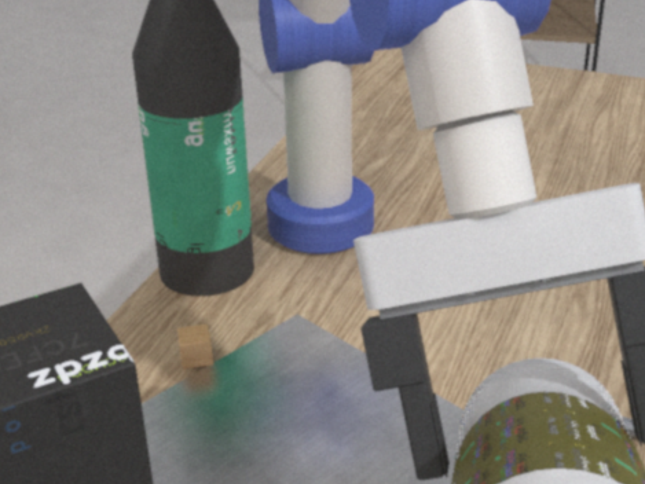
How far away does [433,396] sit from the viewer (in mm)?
472

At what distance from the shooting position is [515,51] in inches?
17.21

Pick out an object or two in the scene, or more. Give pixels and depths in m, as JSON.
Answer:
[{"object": "cube", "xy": [195, 347], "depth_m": 0.698}]

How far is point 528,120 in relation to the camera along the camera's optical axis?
41.69 inches

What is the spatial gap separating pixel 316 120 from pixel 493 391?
0.346 m

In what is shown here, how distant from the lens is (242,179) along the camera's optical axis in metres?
0.761

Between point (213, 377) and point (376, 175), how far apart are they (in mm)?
328

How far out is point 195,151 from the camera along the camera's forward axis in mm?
724

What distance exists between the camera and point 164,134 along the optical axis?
2.362ft

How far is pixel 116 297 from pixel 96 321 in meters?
1.533

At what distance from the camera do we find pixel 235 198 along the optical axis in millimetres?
759

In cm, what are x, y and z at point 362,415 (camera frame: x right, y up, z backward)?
(2.6, -11.4, -65.9)

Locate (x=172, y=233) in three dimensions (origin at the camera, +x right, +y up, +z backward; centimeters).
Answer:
(-11.2, 0.7, -76.3)

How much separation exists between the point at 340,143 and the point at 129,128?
1809mm

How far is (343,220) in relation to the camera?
0.816 m
